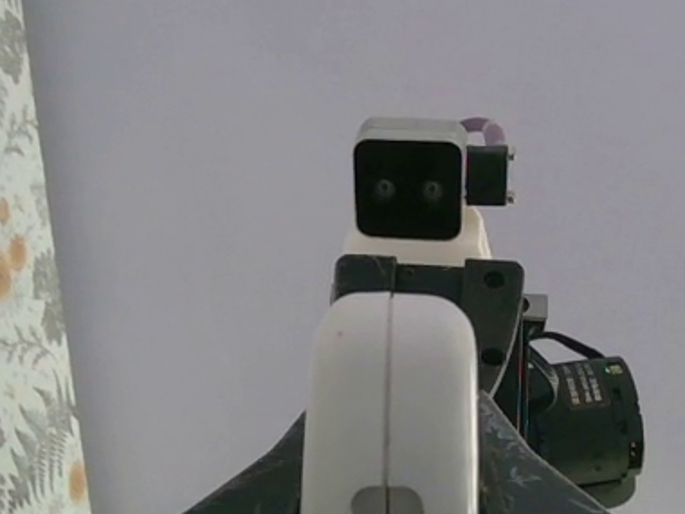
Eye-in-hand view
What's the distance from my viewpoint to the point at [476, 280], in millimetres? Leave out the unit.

265

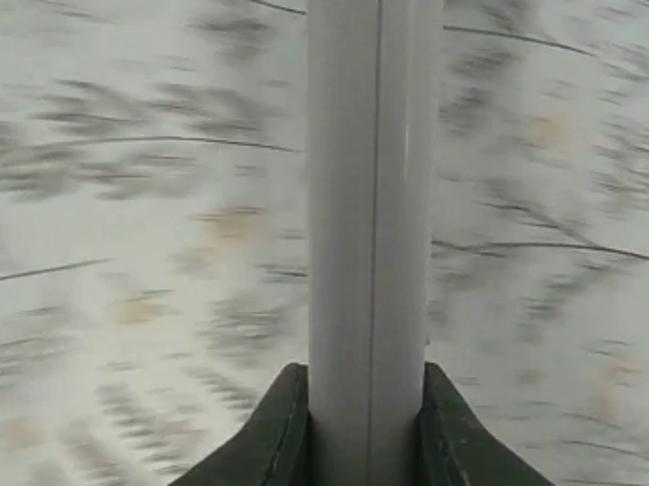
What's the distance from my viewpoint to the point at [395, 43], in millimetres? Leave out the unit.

98

